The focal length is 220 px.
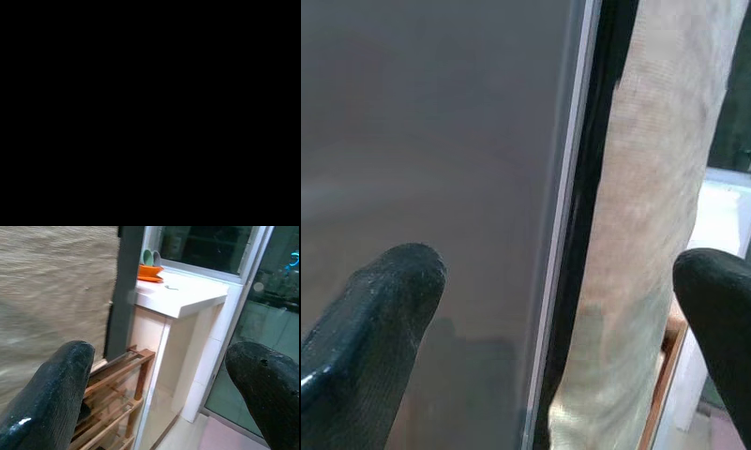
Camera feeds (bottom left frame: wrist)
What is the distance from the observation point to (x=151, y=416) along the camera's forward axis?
0.782 m

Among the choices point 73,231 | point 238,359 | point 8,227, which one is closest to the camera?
point 238,359

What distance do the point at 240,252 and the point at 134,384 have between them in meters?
0.764

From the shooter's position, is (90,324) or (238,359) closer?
(238,359)

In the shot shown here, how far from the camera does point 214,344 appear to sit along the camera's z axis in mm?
1033

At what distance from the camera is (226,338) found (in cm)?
104.2

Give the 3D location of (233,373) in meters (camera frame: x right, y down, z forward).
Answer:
(0.037, 0.016, 0.095)

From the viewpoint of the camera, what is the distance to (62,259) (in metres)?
0.279

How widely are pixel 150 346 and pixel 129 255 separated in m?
0.310

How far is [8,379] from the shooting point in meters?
0.268

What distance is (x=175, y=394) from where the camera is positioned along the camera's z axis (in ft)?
3.101

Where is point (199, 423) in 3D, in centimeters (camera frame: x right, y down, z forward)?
(28.2, 47.8, 120.0)

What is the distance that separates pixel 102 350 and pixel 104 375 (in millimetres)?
75

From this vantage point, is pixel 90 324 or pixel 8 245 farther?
pixel 90 324

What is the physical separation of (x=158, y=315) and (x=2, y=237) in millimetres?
437

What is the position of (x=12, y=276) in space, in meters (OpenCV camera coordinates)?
(-0.156, -0.070, 0.233)

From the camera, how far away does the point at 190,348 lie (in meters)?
0.871

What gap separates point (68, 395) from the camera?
7.0cm

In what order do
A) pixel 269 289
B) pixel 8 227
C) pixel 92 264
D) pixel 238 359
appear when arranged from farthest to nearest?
pixel 269 289, pixel 92 264, pixel 8 227, pixel 238 359

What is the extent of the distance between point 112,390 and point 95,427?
0.166 m

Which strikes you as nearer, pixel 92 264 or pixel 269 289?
pixel 92 264

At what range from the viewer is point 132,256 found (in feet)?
1.364

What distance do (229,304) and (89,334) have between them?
77.1 cm
